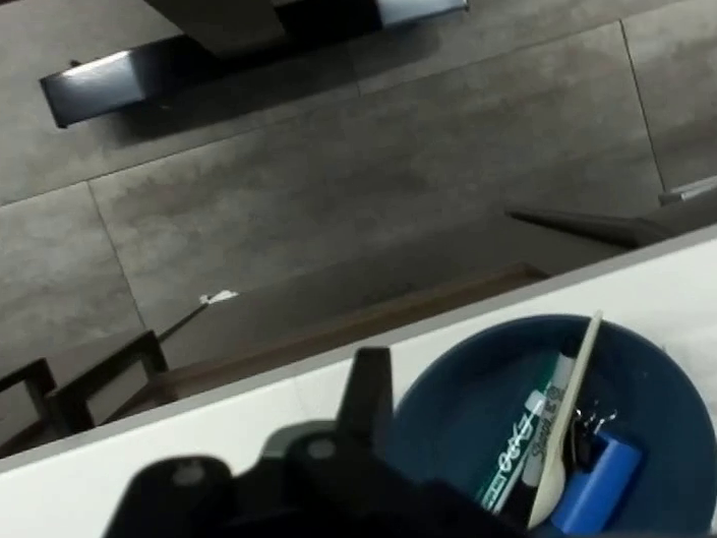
Tell me the distance from the viewpoint to the blue bowl @ (x=674, y=417).
Answer:
36.8 cm
What is the distance between the camera and the white spoon @ (x=569, y=411)?
Answer:
36.6 cm
What is the depth value of the point at (x=440, y=376)?
Answer:
36.7 cm
Could you work out the distance between the white spoon @ (x=569, y=411) and the blue bowl @ (x=674, y=417)?
Answer:
5.7 cm
Looking at this photo, what's the depth of the point at (x=496, y=385)?
Answer:
40.3 cm
